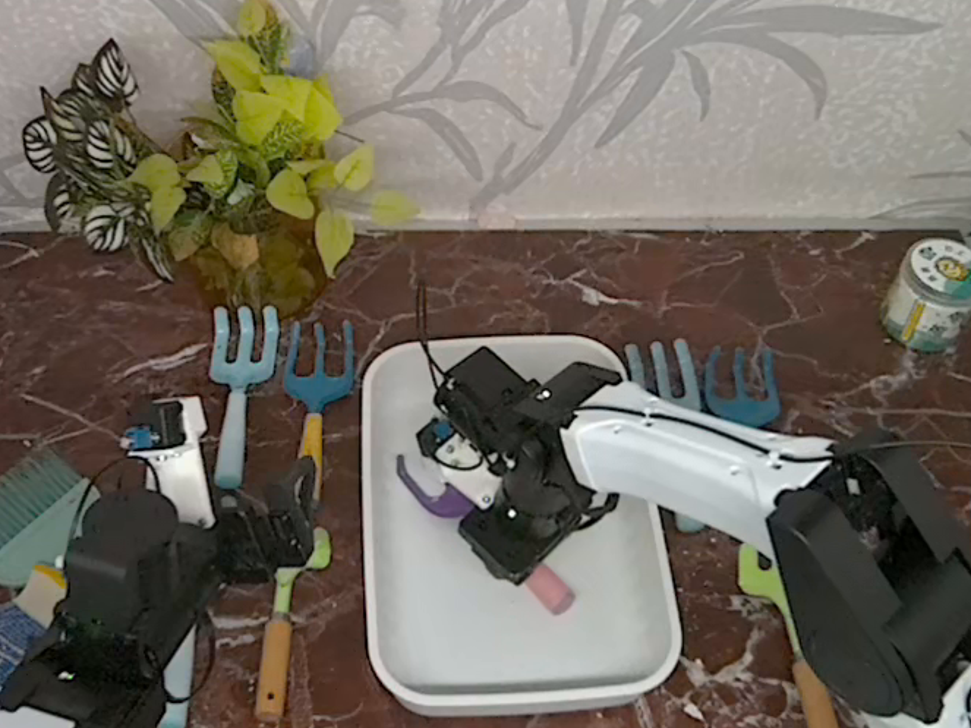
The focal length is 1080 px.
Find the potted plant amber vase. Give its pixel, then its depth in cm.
(246, 194), 102.5 cm
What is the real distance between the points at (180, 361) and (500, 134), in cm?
42.0
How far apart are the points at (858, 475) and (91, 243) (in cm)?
70.5
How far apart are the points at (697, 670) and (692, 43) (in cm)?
60.8
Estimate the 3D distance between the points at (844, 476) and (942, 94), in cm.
71.1
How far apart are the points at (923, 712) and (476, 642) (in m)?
0.41
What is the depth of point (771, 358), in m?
1.10
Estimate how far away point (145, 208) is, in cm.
94.8
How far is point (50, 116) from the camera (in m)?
0.99
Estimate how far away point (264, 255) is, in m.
1.09
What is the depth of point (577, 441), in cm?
69.8
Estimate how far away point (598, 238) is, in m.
1.23
